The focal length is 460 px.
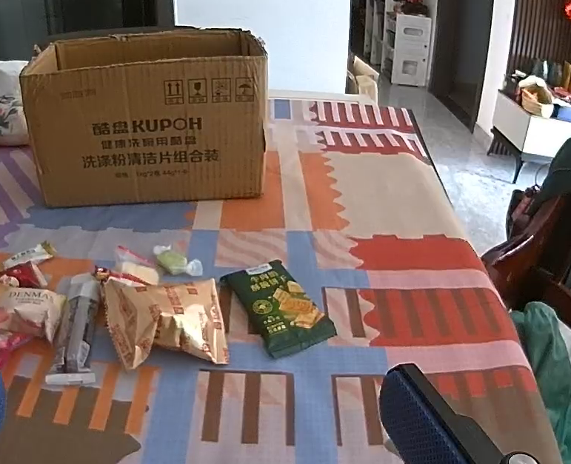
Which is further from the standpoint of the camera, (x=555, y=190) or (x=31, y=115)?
(x=555, y=190)

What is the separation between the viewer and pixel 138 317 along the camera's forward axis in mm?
275

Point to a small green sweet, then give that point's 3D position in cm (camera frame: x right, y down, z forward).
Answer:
[175,262], at (-8.9, 2.5, 36.4)

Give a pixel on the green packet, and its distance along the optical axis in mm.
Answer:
[278, 312], 322 mm

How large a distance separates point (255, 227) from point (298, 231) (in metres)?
0.040

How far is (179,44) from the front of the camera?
0.492m

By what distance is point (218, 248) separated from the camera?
1.305 ft

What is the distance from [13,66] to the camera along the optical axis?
0.561 metres

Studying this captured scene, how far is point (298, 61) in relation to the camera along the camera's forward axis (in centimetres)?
151.7

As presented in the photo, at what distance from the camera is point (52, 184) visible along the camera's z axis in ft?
1.357

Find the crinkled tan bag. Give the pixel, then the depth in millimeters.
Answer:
(167,320), 276 millimeters

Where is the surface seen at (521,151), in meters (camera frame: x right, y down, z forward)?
(1.249, -0.406, 2.140)

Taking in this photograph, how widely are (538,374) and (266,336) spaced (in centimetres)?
34.5

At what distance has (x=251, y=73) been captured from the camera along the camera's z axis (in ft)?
1.281

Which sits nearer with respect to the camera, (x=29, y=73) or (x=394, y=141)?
(x=29, y=73)

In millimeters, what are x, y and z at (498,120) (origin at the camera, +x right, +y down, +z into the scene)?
(1237, -610, 2351)

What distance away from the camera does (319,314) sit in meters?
0.325

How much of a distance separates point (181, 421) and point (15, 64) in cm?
58.9

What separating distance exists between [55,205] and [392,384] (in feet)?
1.381

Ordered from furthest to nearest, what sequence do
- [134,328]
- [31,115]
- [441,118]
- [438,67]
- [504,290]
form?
[438,67] > [441,118] > [504,290] > [31,115] > [134,328]
